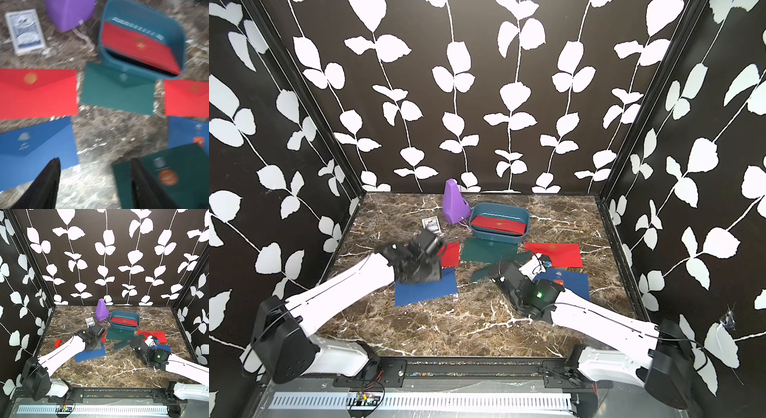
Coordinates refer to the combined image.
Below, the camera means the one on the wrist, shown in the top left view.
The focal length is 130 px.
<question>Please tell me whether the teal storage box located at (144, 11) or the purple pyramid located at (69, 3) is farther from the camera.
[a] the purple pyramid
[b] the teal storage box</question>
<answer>b</answer>
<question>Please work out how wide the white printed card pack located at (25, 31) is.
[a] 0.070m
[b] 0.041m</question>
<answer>a</answer>
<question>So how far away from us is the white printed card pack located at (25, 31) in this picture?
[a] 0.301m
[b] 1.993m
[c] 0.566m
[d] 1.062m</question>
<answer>a</answer>
